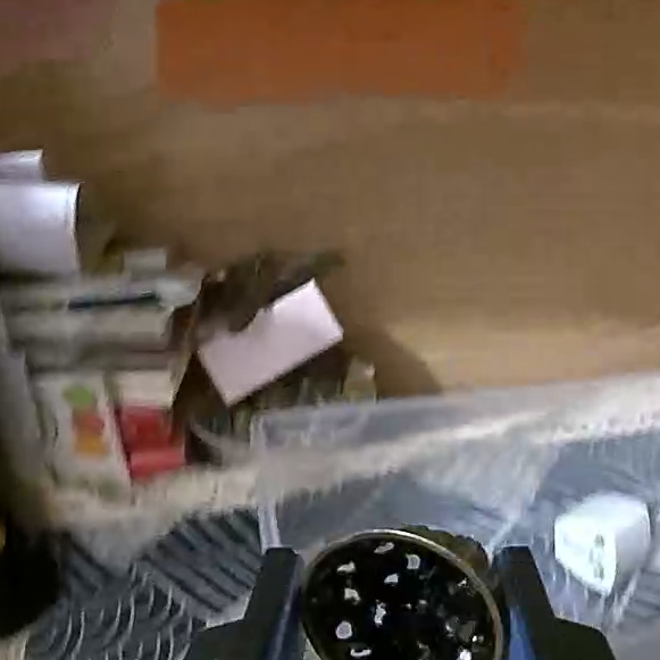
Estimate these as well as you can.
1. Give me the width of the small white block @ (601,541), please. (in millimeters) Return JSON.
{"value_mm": 48}
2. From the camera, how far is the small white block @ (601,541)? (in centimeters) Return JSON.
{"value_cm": 29.7}
